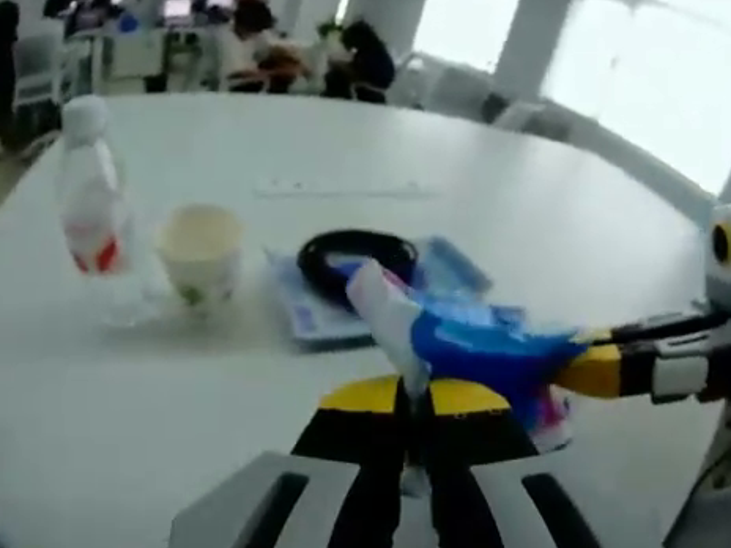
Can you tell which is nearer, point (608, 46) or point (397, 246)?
point (397, 246)

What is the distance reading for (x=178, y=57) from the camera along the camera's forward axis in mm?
2395

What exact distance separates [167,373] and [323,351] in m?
0.126

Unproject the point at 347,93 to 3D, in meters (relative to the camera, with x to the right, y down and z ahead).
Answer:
(-0.174, -1.385, 2.330)

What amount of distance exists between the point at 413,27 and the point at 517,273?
453.1 cm

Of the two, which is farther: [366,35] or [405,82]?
[405,82]

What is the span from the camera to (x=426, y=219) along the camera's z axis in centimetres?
45.9

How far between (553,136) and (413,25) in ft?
9.021

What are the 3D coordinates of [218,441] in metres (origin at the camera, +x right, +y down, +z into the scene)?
(-0.099, 0.111, 0.185)

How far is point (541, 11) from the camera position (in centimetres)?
190.6

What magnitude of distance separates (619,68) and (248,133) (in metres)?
2.506

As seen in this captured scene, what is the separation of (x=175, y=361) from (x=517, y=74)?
10.311ft

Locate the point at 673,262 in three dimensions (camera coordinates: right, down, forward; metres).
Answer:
(0.759, -0.001, 0.571)

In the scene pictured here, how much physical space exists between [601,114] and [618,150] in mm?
319

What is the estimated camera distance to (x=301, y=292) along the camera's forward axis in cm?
28.3

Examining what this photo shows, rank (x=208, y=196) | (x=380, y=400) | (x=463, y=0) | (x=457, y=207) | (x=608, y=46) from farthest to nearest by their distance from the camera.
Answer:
(x=463, y=0) → (x=608, y=46) → (x=457, y=207) → (x=208, y=196) → (x=380, y=400)

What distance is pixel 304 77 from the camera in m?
2.023

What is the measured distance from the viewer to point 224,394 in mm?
213

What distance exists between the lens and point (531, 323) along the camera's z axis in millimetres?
329

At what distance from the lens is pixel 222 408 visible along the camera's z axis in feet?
0.671

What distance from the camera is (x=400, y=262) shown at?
12.92 inches

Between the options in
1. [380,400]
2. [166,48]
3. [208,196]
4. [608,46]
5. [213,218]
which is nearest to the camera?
[380,400]
